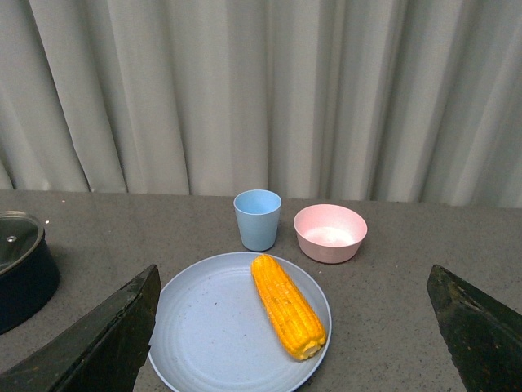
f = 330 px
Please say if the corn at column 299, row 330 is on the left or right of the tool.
It's right for the corn at column 299, row 330.
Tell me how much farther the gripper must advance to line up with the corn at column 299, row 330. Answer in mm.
Roughly 163 mm.
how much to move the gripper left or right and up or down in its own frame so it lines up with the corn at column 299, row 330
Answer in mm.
Go 34 mm to the right and 235 mm down.
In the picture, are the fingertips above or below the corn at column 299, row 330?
In the picture, the fingertips are above the corn at column 299, row 330.
